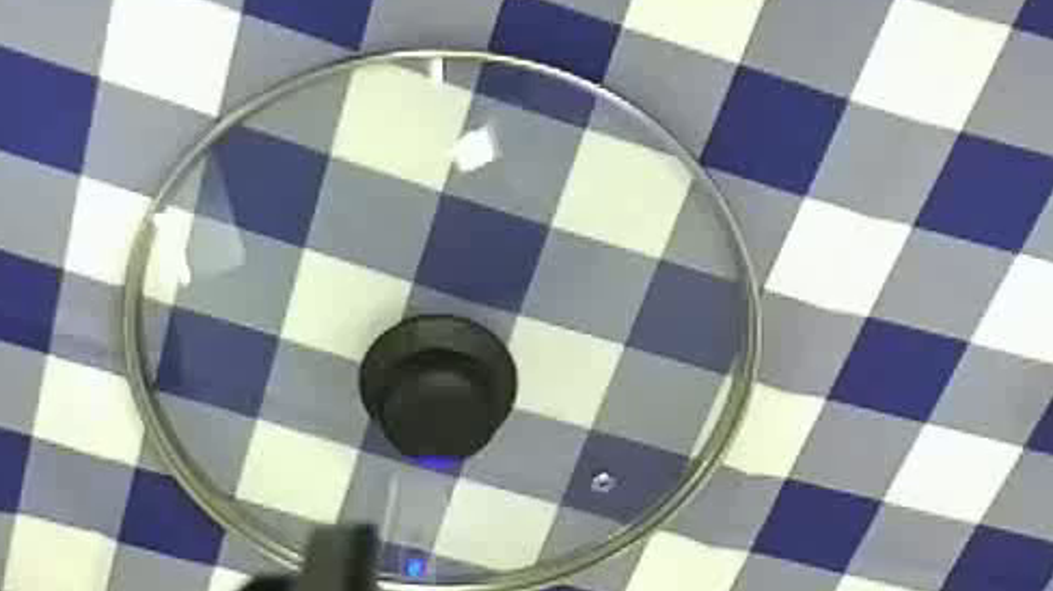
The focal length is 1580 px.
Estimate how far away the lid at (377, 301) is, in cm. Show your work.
Physical size ≈ 24.6 cm
Opposite edges: (143, 226), (739, 417)
Apparent size = √((739 − 143)² + (417 − 226)²) = 626 px
Distance from the camera = focal length × physical size / apparent size = 1580 × 24.6 / 626 = 62.1 cm
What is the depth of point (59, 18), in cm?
55.7
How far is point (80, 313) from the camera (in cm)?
62.0
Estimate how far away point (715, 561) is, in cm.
67.8
